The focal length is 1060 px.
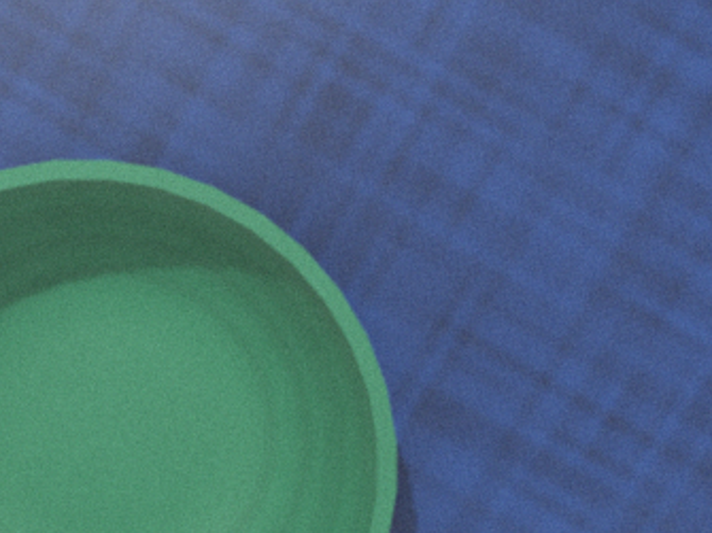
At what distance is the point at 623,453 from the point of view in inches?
8.30

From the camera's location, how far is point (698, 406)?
212 millimetres

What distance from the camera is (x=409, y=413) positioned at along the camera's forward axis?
20.6 cm

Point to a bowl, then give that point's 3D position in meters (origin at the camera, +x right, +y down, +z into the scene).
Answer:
[88,461], at (-0.051, 0.037, 0.197)

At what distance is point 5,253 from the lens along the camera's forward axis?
184 mm
